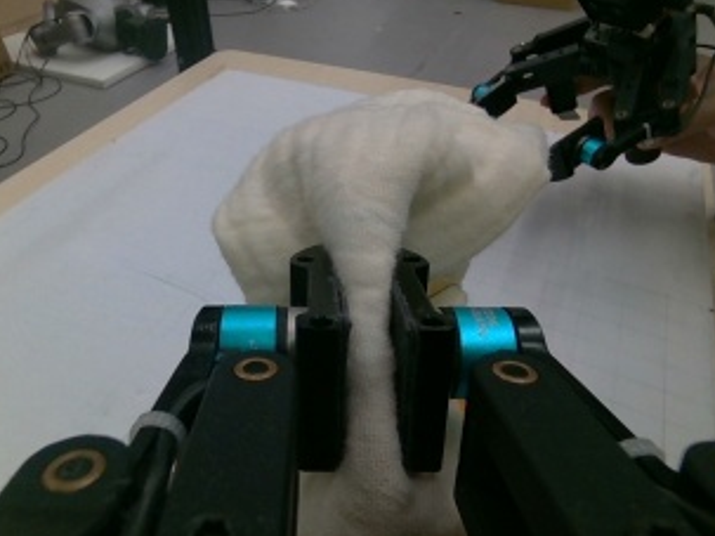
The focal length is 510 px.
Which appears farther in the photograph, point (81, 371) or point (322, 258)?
point (81, 371)

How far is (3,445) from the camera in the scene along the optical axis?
0.25m

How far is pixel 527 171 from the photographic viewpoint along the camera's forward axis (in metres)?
0.12

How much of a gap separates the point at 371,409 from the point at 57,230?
378 millimetres

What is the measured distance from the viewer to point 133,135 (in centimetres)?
48.4

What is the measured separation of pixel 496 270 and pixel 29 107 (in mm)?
2148

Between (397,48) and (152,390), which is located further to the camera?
(397,48)

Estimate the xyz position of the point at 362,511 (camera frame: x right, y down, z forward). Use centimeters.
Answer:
(0.1, 3.8, 8.2)

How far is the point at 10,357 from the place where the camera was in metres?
0.29

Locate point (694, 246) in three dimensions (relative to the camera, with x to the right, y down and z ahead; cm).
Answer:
(24.0, -1.5, 39.1)

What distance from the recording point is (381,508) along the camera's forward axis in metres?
0.08

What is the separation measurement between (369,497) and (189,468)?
0.04 meters

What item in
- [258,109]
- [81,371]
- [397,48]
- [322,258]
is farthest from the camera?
[397,48]

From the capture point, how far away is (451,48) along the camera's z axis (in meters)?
2.36

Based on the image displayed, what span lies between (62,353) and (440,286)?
0.26 m

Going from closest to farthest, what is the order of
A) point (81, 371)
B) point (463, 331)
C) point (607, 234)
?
point (463, 331)
point (81, 371)
point (607, 234)

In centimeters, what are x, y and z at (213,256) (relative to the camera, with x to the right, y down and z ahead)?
(-10.5, -0.9, 36.2)

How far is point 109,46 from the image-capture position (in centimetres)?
217.2

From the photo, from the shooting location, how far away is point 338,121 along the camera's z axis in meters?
0.12

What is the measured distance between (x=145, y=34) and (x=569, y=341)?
2336 mm

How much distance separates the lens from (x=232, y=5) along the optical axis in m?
2.79

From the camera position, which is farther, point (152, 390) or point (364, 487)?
point (152, 390)

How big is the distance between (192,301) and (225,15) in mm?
2798
